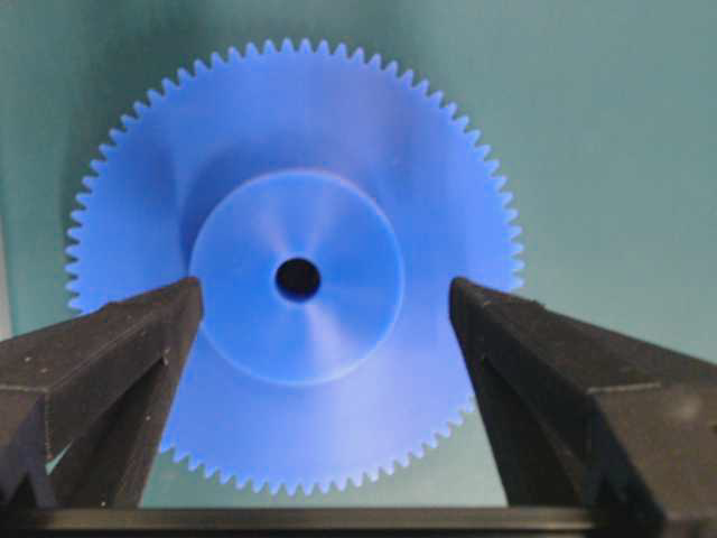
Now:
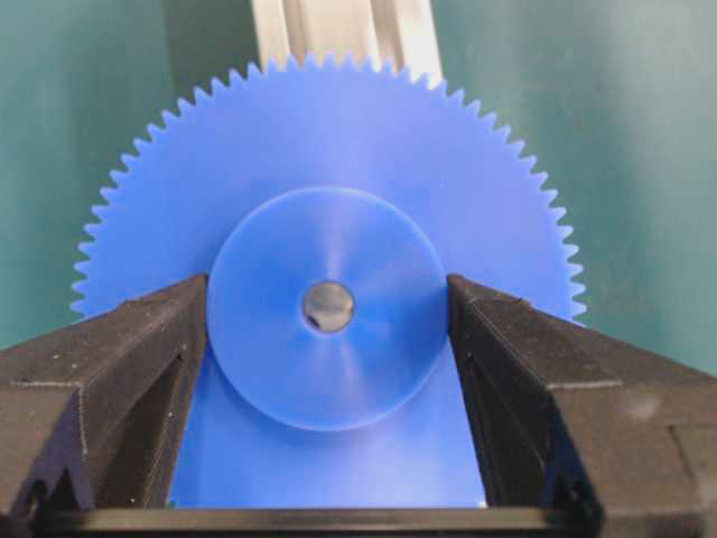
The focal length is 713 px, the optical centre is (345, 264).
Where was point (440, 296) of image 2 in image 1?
moved
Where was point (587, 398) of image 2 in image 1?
on the gripper
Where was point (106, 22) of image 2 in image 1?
out of view
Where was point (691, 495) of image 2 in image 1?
on the gripper
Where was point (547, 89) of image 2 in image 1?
out of view
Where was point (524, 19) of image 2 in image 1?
out of view
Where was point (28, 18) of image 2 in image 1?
out of view
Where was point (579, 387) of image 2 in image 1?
on the gripper
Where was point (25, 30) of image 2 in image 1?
out of view
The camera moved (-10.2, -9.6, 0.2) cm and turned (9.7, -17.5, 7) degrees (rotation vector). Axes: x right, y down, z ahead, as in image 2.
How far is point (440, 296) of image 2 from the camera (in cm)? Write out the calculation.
In image 1: it moved, so can't triangulate
Depth ≈ 15.9 cm
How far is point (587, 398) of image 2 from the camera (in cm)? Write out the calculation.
In image 1: it moves with the camera, so can't triangulate
Depth ≈ 9.5 cm
